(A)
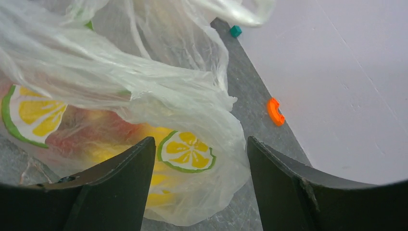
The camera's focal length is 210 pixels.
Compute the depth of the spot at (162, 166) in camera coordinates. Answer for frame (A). 17.9 cm.
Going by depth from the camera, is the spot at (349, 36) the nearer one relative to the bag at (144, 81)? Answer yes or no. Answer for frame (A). No.
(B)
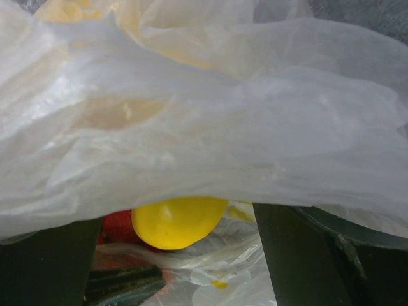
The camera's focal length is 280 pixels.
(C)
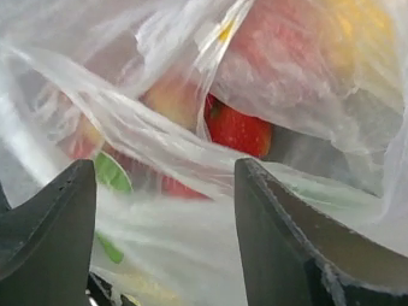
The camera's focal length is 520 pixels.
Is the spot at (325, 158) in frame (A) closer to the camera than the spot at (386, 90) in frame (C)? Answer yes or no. No.
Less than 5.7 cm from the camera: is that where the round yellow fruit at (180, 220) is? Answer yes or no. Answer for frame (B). No.
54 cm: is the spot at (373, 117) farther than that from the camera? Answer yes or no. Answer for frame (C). No.
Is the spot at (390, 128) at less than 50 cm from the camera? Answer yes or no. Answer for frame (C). Yes.
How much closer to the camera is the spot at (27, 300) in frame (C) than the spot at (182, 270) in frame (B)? 9.2 cm.
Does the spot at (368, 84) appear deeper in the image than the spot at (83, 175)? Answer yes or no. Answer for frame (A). Yes.
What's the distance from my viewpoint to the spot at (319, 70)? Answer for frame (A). 55.9 cm.
